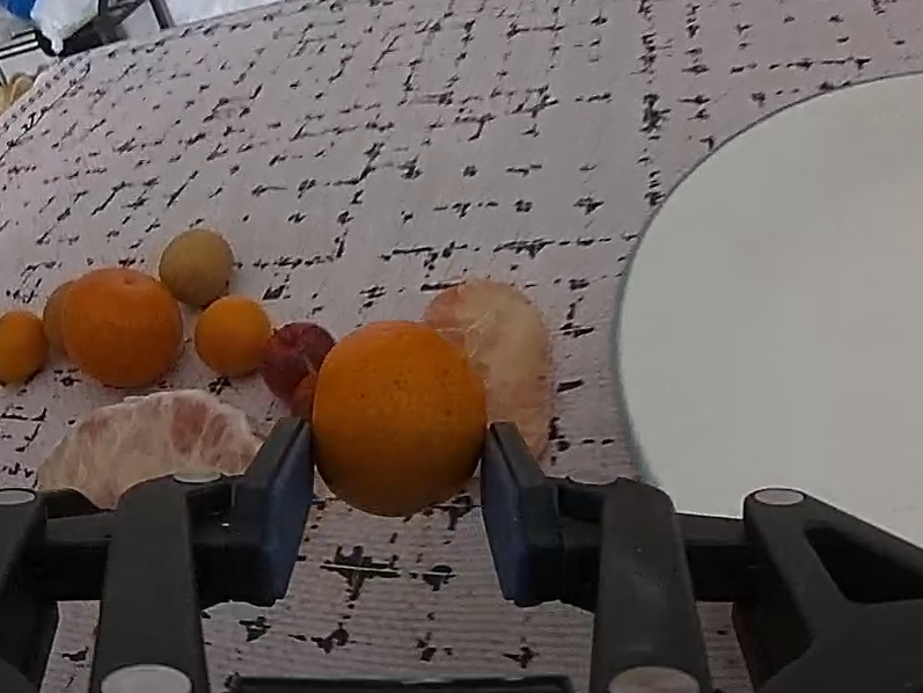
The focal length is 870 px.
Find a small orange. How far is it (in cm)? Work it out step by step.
Position in the image: (233, 333)
Endpoints: (219, 373), (245, 296)
Span in the image = sqrt((245 - 219)**2 + (373 - 296)**2) = 81 px
Actual span ~ 2.5 cm
Depth = focal length * actual span / span in the image = 870 * 2.5 / 81 = 26.9 cm
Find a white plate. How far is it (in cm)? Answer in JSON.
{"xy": [888, 306], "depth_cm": 20.5}
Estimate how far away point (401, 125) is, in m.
0.364
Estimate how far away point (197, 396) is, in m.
0.234
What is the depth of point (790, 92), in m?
0.309
